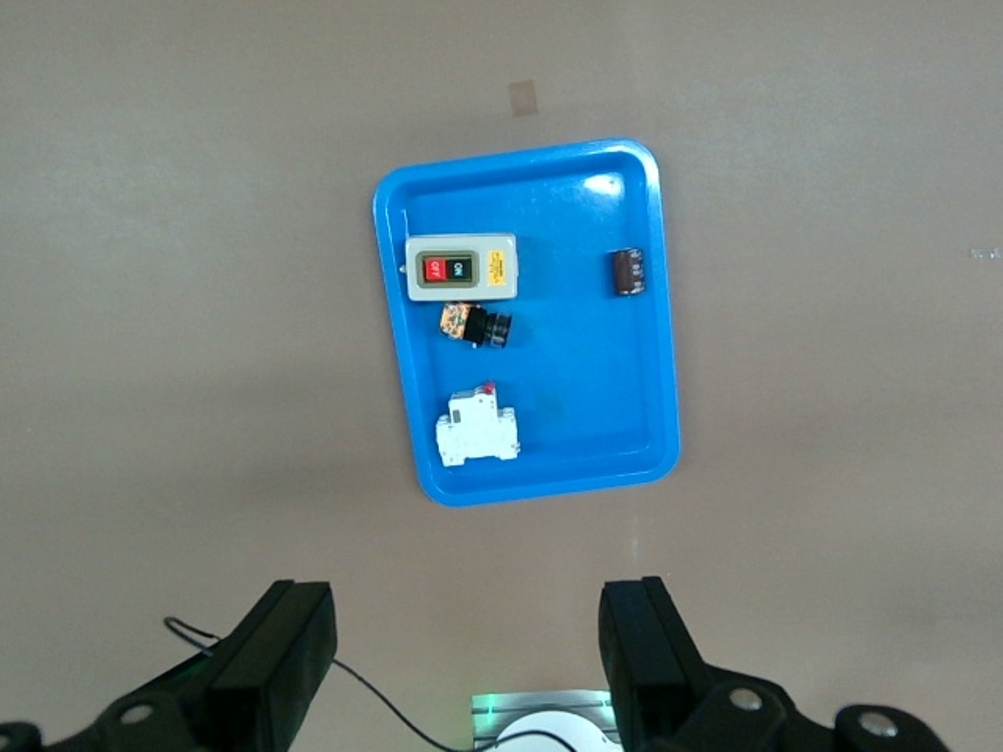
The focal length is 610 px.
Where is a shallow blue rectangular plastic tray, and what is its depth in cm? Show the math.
Location: (627, 408)
Opposite edges: (510, 152), (556, 493)
Size in pixels = √((556 − 510)² + (493 − 152)²) = 344 px
Physical size ≈ 33.3 cm
Distance from the camera = focal length × physical size ÷ size in pixels = 610 × 33.3 ÷ 344 = 59.0 cm
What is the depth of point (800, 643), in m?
0.689
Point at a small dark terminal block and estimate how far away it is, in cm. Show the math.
Location: (627, 271)
Opposite edges: (625, 250), (630, 295)
Size in pixels = √((630 − 625)² + (295 − 250)²) = 45 px
Physical size ≈ 4.2 cm
Distance from the camera = focal length × physical size ÷ size in pixels = 610 × 4.2 ÷ 45 = 56.9 cm
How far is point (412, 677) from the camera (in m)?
0.697
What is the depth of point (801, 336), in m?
0.610
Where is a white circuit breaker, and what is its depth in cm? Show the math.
Location: (478, 431)
Opposite edges: (436, 429), (515, 419)
Size in pixels = √((515 − 436)² + (429 − 419)²) = 80 px
Physical size ≈ 7.8 cm
Distance from the camera = focal length × physical size ÷ size in pixels = 610 × 7.8 ÷ 80 = 59.5 cm
